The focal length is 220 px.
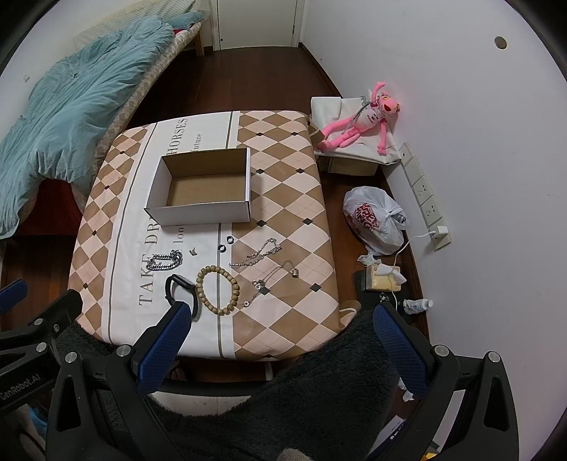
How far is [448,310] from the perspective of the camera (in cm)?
58.0

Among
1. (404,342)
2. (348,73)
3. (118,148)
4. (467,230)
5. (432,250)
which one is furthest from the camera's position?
(348,73)

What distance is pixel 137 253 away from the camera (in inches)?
13.88

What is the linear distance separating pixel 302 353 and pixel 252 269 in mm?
162

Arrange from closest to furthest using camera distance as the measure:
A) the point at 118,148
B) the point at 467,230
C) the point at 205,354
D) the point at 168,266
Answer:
the point at 205,354
the point at 168,266
the point at 118,148
the point at 467,230

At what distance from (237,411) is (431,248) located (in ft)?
2.591

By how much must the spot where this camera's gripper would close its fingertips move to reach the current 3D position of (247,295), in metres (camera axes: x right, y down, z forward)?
(-0.057, 0.052, 0.215)

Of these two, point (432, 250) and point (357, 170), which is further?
point (357, 170)

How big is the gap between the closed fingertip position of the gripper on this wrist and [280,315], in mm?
223

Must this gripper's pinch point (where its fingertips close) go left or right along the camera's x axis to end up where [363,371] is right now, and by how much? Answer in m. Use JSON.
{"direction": "right", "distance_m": 0.117}

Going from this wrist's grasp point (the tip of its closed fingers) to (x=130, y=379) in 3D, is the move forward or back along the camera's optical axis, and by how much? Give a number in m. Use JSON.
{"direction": "back", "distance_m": 0.080}

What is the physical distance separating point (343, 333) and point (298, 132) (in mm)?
457

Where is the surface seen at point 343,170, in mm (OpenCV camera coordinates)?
(273, -310, 898)

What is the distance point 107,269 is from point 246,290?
29.2 centimetres

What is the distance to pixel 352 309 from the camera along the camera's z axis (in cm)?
41.2

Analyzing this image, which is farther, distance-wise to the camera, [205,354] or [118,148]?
[118,148]

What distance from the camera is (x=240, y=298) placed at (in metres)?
0.342

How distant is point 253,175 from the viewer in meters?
0.433

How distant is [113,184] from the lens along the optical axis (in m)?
0.406

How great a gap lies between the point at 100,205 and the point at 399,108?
3.533ft

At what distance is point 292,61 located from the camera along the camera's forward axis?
154.9 cm

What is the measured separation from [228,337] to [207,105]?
1.425m

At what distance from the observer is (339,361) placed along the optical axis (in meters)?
0.294

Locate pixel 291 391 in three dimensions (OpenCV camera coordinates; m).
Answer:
(0.015, 0.223, 0.269)

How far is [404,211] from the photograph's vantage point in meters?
0.825

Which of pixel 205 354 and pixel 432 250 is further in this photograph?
pixel 432 250

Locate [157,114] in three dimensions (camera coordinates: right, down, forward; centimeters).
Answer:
(-86.6, -88.4, 114.9)
